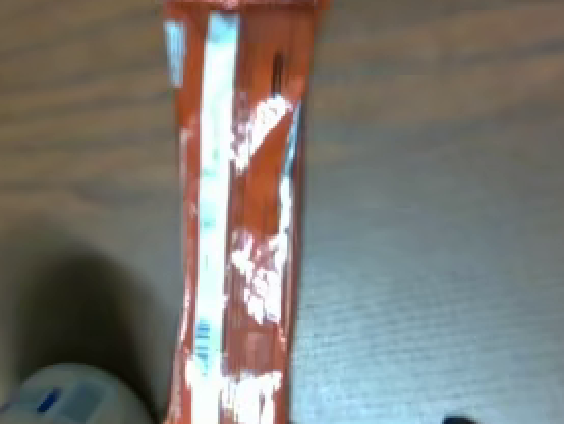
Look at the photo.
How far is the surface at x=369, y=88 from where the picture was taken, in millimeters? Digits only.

223

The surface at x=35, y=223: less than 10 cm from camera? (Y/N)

N

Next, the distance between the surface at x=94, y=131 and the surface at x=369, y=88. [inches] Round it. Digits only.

4

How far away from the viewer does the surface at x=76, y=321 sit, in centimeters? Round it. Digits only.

26

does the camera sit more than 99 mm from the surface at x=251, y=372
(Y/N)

Y

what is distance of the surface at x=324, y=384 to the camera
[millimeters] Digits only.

249

